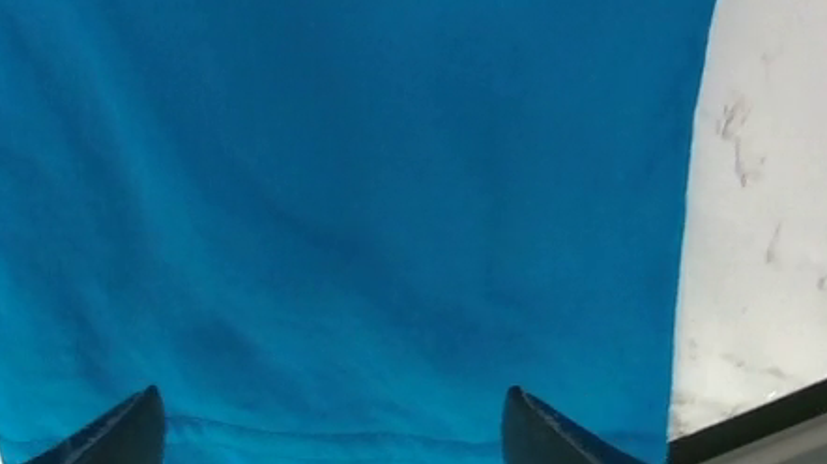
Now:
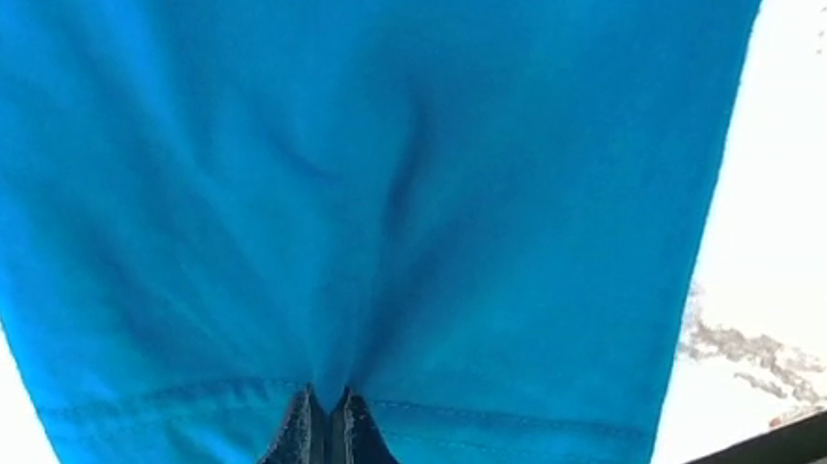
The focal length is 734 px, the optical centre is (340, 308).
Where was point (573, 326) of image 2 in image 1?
[493, 372]
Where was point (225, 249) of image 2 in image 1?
[199, 305]
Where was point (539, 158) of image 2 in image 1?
[470, 236]
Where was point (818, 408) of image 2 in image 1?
[681, 436]
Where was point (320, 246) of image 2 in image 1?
[285, 304]
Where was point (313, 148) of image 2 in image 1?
[283, 223]
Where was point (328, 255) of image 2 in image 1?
[292, 312]
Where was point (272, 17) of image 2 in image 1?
[251, 113]
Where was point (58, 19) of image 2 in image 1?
[58, 103]
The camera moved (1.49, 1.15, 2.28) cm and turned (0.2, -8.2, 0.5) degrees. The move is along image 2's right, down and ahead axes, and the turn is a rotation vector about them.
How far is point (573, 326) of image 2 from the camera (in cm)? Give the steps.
Same point in image 1: (493, 372)
Lens distortion: small
Without the rotation = (493, 372) rotated by (-0.2, 8.2, -0.5) degrees = (607, 375)
Parallax in y = 375 - 326 = 49 px
Pixels from centre = 375 - 308 = 67 px
Depth = (focal length · move down - pixels from centre · move ahead) / parallax = (734 · 1.15 - 67 · 2.28) / 49 = (844.1 - 152.76) / 49 = 691.34 / 49 = 14.1 cm
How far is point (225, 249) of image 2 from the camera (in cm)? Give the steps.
Same point in image 1: (199, 305)
Lens distortion: small
Without the rotation = (199, 305) rotated by (-0.2, 8.2, -0.5) degrees = (306, 308)
Parallax in x = 306 - 225 = 81 px
Pixels from centre = 306 - 340 = -34 px
Depth = (focal length · move right - pixels from centre · move ahead) / parallax = (734 · 1.49 - (-34) · 2.28) / 81 = (1093.66 - (-77.52)) / 81 = 1171.18 / 81 = 14.5 cm
